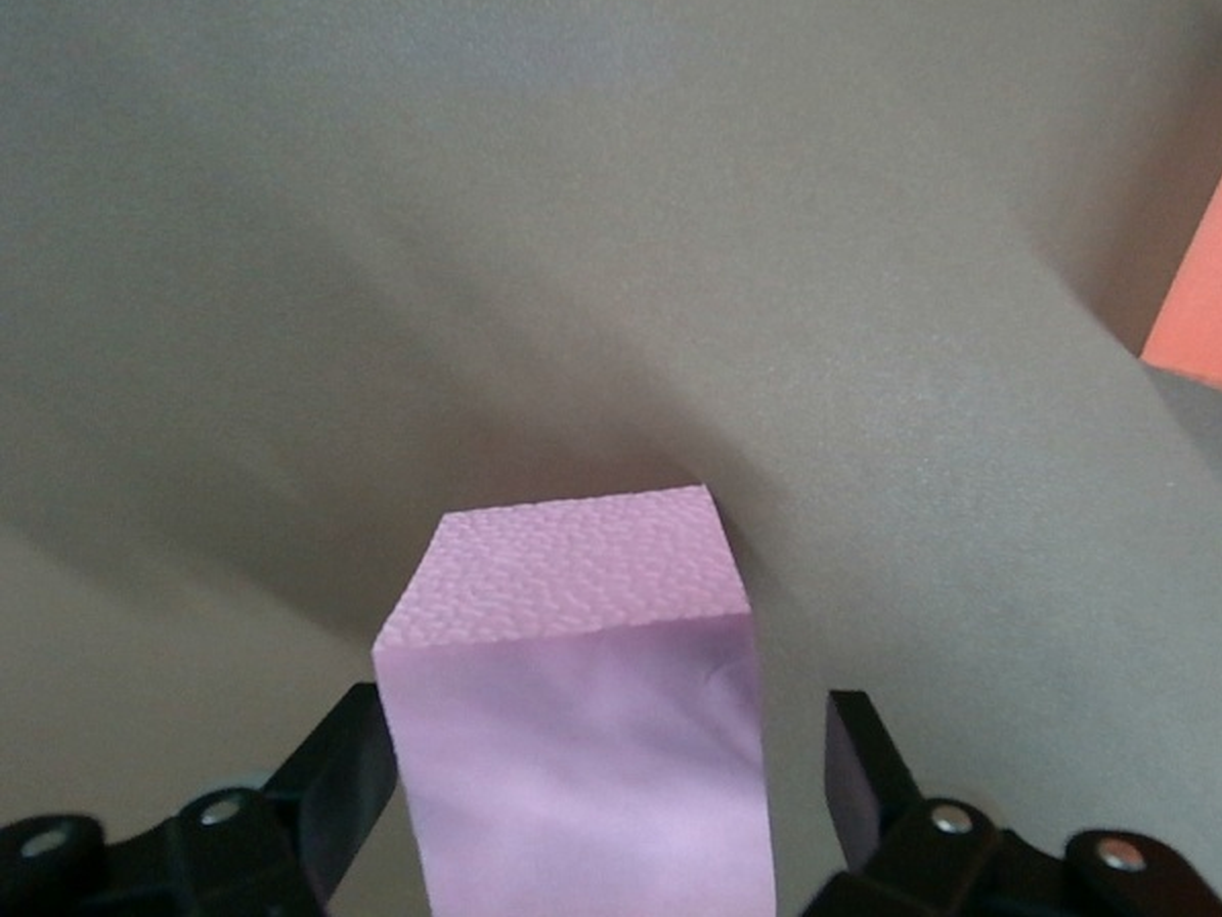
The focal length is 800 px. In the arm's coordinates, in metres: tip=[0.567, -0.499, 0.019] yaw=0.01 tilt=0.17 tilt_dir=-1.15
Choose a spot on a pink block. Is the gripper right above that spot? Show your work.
Pink block: at (576, 713)
Spot straight below the gripper: (611, 734)
Gap right in the image ≈ -0.005 m
Gap up in the image ≈ 0.028 m
Image right, in the arm's axes = (cos(yaw), sin(yaw)) = (cos(0.01), sin(0.01)) = (1.000, 0.010)
Image up, in the arm's axes = (-sin(yaw), cos(yaw)) = (-0.010, 1.000)
Move = gap right · image right + gap up · image up = -0.005 · (1.000, 0.010) + 0.028 · (-0.010, 1.000) = (-0.005, 0.028) m
Target = tip + move = (0.567, -0.499) + (-0.005, 0.028) = (0.562, -0.471) m
Length of the move = √((-0.005)² + 0.028²) = 0.028 m
Lined up (within 0.02 m)? 0.028 ≥ 0.02, so no
